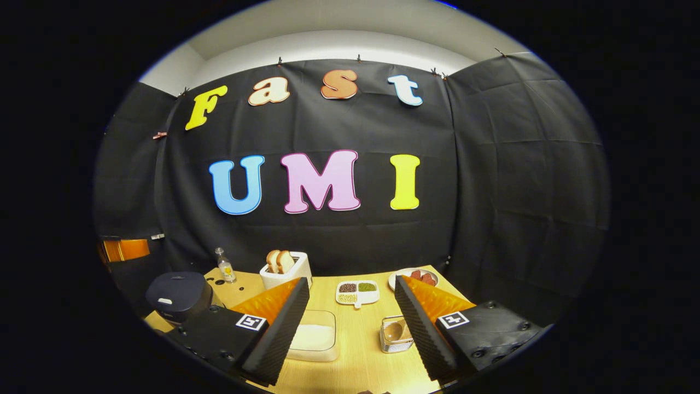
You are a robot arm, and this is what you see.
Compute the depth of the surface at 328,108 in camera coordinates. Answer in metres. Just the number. 0.75
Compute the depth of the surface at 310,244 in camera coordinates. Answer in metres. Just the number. 0.78
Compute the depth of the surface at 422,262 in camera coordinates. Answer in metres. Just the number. 0.88
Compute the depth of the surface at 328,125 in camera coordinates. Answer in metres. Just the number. 0.76
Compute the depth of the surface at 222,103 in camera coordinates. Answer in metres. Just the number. 0.63
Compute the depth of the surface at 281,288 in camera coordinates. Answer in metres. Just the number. 0.12
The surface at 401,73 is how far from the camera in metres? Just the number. 0.81
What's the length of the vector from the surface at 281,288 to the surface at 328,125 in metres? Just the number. 0.81
